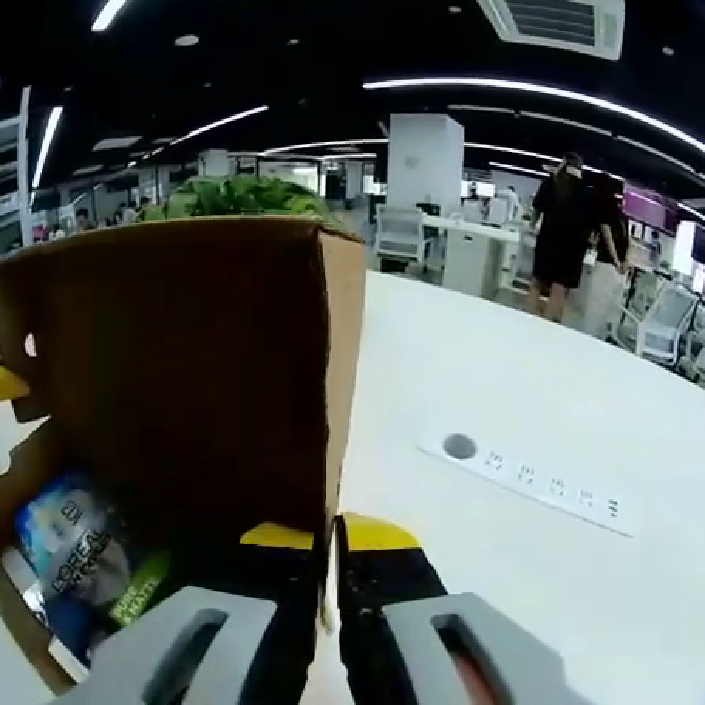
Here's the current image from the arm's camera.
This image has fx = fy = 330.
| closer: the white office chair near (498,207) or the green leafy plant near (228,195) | The green leafy plant. |
